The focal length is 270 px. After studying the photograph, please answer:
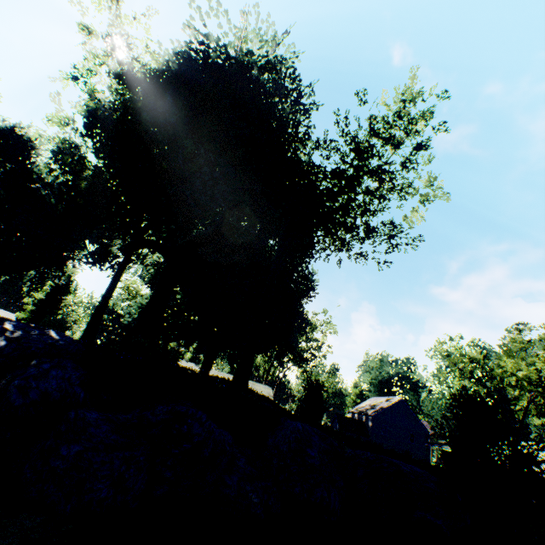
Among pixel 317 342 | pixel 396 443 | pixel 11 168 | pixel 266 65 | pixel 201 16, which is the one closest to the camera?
pixel 201 16

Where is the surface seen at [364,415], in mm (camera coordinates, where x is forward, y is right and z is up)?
(50969, 17122, -26838)

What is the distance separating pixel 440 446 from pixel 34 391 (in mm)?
29647

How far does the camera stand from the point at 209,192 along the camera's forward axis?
2202 cm

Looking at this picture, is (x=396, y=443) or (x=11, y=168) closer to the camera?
(x=11, y=168)

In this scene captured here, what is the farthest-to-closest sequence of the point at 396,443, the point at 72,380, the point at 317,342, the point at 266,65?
the point at 317,342 > the point at 396,443 > the point at 266,65 > the point at 72,380

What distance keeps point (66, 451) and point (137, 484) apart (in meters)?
1.69

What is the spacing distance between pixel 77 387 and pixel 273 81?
74.3 ft

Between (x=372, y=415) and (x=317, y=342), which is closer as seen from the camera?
(x=372, y=415)

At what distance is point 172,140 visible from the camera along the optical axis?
69.7 feet

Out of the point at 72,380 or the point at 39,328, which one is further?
the point at 39,328

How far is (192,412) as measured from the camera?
739cm

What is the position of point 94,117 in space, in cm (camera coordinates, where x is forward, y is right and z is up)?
(2150, -1401, 1226)

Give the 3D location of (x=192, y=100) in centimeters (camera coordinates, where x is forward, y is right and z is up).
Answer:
(1852, -547, 1166)

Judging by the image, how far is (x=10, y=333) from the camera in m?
8.68

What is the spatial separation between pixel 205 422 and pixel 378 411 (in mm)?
50110

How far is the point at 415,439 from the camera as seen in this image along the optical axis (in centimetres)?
4775

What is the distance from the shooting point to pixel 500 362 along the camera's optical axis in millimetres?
36406

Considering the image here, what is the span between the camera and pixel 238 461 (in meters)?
8.44

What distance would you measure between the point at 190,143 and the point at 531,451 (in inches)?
914

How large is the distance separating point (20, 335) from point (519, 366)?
2053 inches

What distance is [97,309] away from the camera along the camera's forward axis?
19562 millimetres

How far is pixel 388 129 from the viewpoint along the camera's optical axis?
1642 cm
